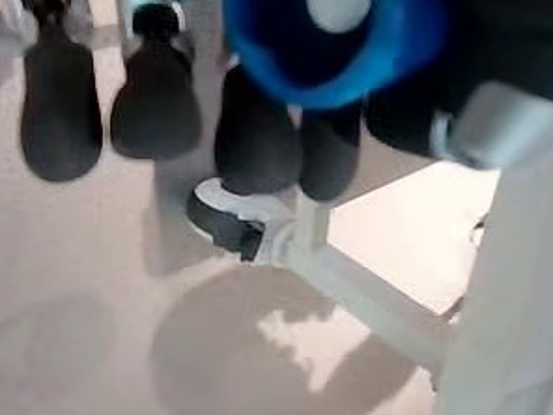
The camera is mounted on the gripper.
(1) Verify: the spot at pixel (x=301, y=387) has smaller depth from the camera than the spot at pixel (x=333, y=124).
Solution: No
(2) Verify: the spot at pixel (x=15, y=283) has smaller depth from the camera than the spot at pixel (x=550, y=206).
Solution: No
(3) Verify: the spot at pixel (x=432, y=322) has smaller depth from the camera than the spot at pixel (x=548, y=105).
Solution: No
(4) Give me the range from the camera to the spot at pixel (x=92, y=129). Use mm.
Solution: About 115 millimetres
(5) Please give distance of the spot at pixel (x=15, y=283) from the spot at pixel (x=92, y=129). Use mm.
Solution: About 608 millimetres
